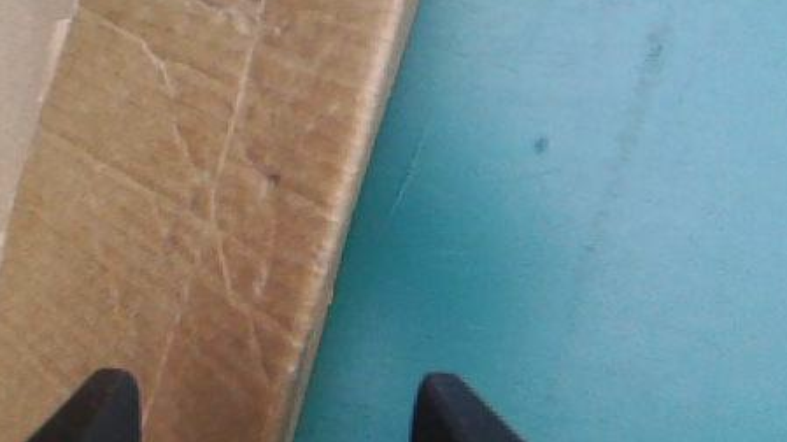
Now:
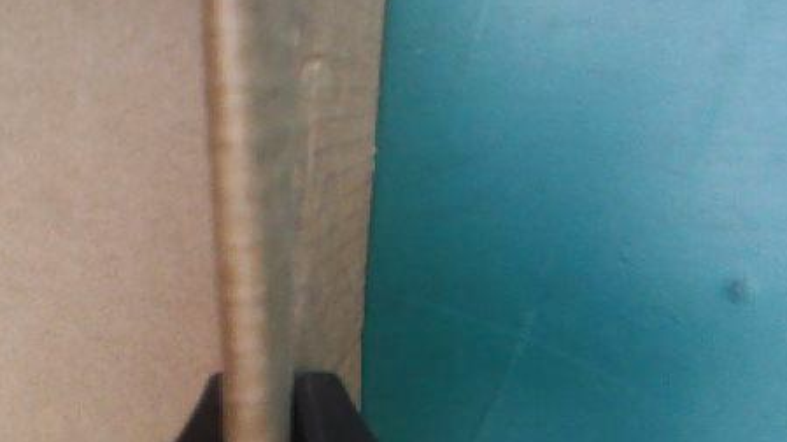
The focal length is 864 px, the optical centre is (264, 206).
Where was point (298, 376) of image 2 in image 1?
on the gripper
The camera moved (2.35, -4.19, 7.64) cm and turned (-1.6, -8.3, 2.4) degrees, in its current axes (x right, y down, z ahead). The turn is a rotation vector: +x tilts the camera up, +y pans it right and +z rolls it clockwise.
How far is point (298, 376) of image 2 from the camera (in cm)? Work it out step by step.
Same point in image 1: it moves with the camera, so can't triangulate
Depth by eye ≈ 11.7 cm
